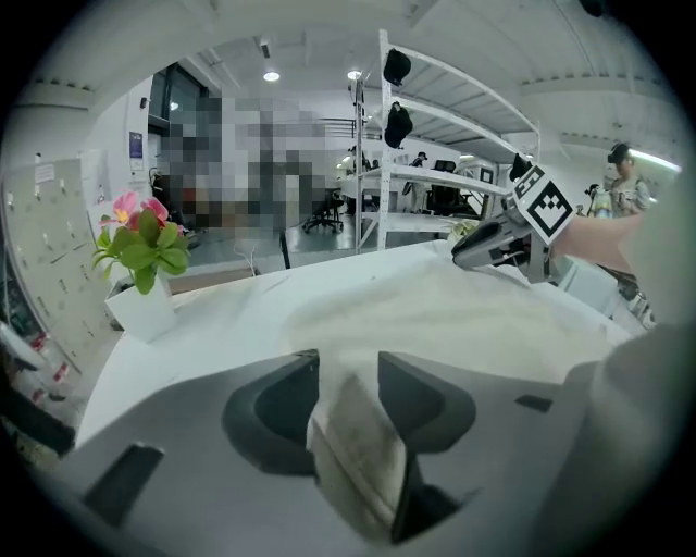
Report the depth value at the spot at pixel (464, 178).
97.0 centimeters
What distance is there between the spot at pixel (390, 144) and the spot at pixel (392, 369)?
108.8 centimeters
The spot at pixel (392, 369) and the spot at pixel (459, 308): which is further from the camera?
the spot at pixel (459, 308)
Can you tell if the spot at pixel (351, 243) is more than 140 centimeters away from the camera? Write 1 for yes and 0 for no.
1
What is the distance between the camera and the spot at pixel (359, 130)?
114.9 centimeters
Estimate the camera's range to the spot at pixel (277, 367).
7.0 centimeters
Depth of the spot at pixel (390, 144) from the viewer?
78.2 centimeters
